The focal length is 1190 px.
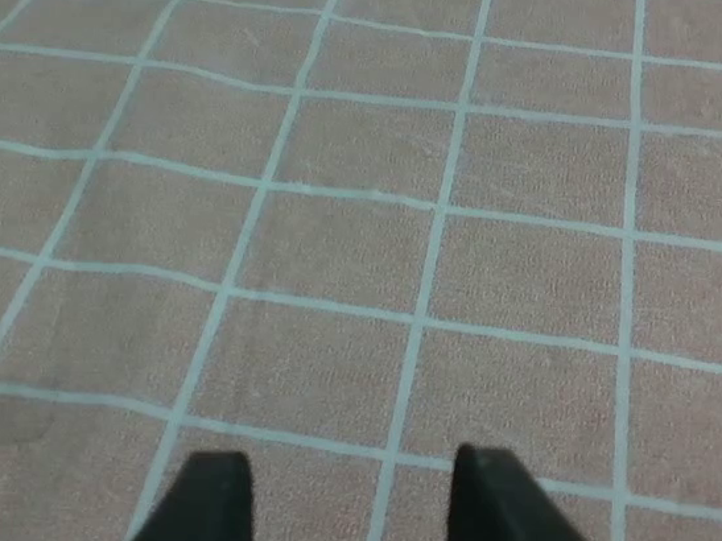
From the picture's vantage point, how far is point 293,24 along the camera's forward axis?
1.163 feet

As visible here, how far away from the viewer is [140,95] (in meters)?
0.327

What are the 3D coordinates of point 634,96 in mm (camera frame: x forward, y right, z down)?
(337, 76, -49)

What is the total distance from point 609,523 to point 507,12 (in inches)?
7.01

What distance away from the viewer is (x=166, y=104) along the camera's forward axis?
1.066 ft

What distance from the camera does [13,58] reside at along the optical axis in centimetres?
33.6

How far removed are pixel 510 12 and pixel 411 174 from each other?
0.272 ft

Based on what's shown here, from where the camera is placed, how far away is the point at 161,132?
317 mm

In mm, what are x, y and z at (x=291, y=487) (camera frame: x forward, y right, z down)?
(243, -14, 44)

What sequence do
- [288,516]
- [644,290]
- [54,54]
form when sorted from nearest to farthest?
[288,516] < [644,290] < [54,54]

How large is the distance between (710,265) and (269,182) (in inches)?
4.34

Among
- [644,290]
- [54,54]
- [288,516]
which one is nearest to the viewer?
[288,516]

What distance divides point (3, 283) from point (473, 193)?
0.119 m

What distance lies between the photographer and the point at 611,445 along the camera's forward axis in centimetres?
25.4

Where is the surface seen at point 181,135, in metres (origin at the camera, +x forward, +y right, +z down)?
(0.316, -0.048, -0.036)

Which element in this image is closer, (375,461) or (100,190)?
(375,461)

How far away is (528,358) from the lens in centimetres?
26.9

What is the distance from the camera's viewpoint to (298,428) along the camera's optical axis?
25.3cm

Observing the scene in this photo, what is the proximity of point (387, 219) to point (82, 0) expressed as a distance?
0.131 m

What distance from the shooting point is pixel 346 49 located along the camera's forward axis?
34.7cm

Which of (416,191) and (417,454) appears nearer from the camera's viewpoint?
(417,454)

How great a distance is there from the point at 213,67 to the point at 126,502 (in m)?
0.145

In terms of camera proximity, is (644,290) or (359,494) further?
(644,290)
